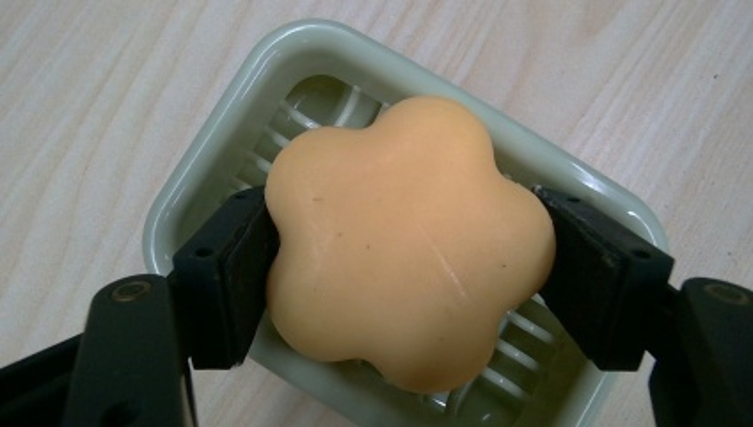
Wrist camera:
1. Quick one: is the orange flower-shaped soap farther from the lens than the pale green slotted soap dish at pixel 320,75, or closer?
closer
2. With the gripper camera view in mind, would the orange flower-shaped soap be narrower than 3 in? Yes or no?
Yes
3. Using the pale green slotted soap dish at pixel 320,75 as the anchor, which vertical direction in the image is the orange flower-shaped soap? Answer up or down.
down
